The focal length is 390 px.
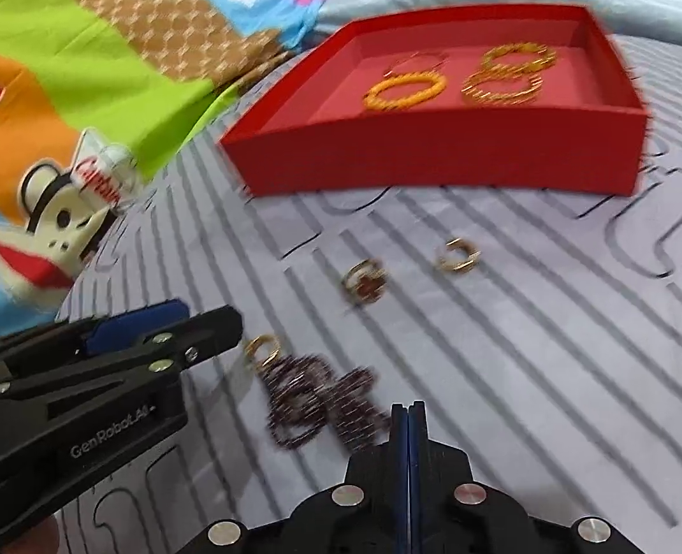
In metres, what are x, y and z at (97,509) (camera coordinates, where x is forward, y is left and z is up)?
(0.160, 0.143, -0.120)

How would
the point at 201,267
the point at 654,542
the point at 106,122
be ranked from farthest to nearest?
the point at 106,122 > the point at 201,267 > the point at 654,542

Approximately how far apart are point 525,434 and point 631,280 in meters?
0.082

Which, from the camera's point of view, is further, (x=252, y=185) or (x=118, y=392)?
(x=252, y=185)

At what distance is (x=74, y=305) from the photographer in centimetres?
29.4

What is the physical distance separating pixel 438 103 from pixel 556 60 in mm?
128

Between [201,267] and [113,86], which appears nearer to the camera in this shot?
[201,267]

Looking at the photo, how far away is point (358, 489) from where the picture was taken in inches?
3.01

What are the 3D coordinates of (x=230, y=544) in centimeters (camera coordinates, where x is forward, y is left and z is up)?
(6.2, 2.4, -5.1)

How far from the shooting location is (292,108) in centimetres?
29.6

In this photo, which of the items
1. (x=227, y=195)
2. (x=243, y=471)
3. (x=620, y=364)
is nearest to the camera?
(x=620, y=364)

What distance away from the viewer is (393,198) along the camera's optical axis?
8.49 inches

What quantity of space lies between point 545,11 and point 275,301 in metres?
0.346

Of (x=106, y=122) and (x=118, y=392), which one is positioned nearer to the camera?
(x=118, y=392)

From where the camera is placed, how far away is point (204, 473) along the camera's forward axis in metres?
0.154

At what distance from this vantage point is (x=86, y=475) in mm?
88

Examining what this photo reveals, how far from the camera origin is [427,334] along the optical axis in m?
0.157

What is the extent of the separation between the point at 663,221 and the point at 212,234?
0.889ft

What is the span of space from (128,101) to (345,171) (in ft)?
1.255

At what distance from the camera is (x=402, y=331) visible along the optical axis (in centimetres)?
16.3

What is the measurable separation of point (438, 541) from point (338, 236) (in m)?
0.168

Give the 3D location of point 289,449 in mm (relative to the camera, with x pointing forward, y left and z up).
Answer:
(147, 22, -68)

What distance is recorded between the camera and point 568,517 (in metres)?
0.093
